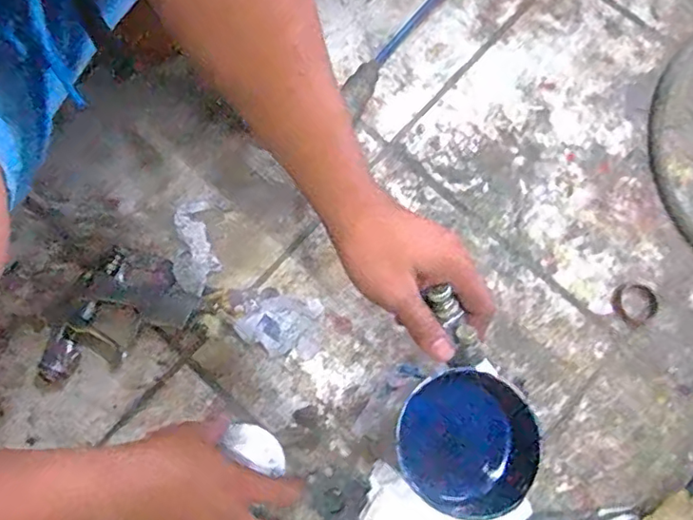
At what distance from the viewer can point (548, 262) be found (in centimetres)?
59.0

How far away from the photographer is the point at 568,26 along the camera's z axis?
2.151 ft

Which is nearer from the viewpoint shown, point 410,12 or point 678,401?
point 678,401

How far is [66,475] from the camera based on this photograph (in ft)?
1.644

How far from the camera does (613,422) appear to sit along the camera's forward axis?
21.56 inches

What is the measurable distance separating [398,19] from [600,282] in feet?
1.161

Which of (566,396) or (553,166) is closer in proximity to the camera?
(566,396)

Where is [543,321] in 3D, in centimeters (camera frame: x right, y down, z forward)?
(19.0, 6.1, 57.4)

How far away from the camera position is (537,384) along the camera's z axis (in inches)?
21.79

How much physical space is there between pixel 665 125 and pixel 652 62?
0.253 ft

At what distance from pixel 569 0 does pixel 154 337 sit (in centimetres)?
58.1

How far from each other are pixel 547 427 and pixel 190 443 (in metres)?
0.336

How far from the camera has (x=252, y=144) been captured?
1.905 ft

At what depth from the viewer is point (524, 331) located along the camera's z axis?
56.6 cm

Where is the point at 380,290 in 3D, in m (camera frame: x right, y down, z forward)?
(0.021, 0.020, 0.380)

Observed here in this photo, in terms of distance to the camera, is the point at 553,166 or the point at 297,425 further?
the point at 553,166

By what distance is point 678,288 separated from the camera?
594mm

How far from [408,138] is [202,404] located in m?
0.342

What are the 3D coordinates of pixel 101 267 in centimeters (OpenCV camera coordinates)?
(-24.3, 0.7, 53.5)

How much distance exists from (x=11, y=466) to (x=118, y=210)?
0.264m

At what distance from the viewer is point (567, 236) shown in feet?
1.966
